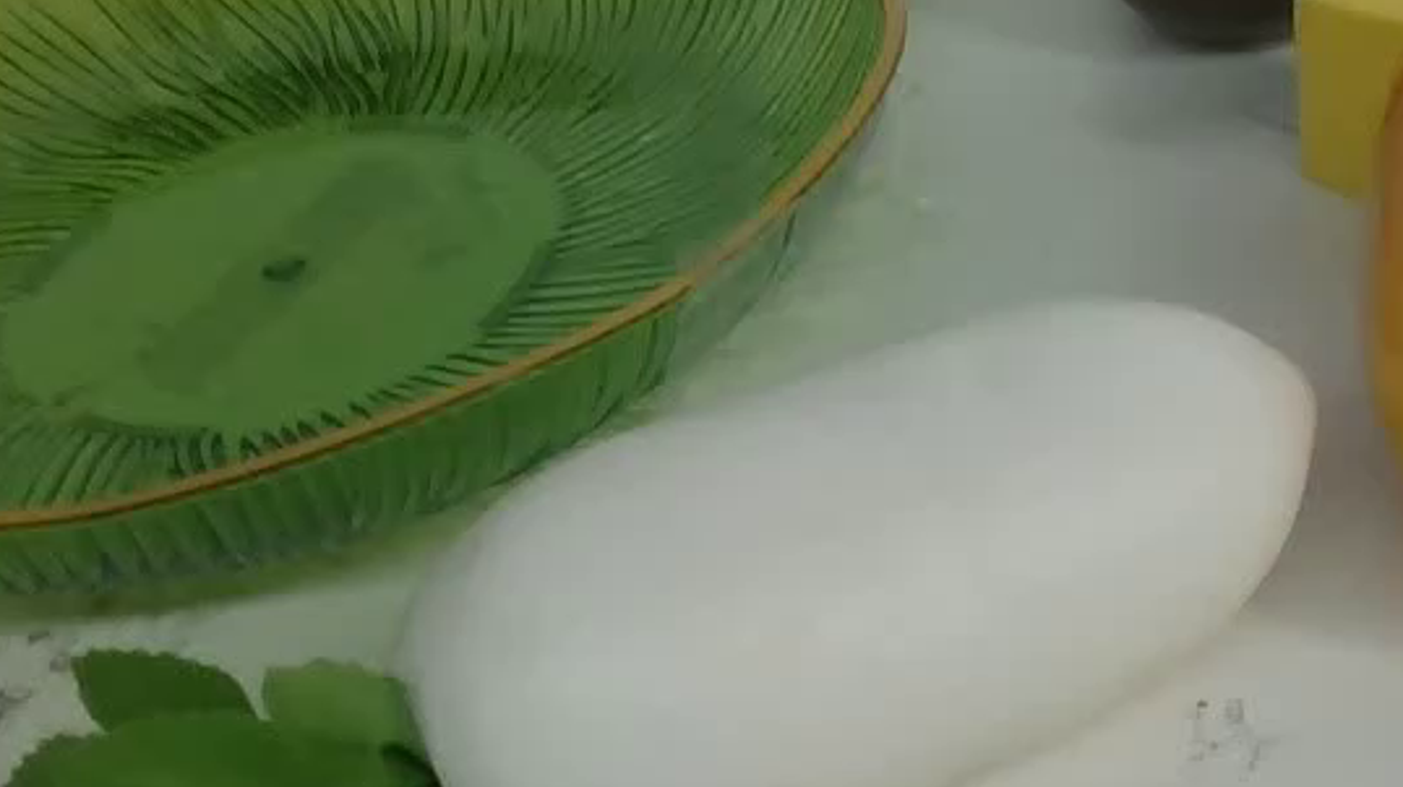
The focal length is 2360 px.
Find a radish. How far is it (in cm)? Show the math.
Position in the image: (859, 579)
Endpoints: (427, 747), (1315, 418)
Size in pixels = sqrt((1315 - 427)^2 + (747 - 418)^2) = 947 px
True size ≈ 12.0 cm
Distance from the camera = focal length * true size / size in pixels = 2360 * 12.0 / 947 = 29.9 cm
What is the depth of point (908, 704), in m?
0.287
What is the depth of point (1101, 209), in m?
0.413
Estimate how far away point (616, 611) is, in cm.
27.9
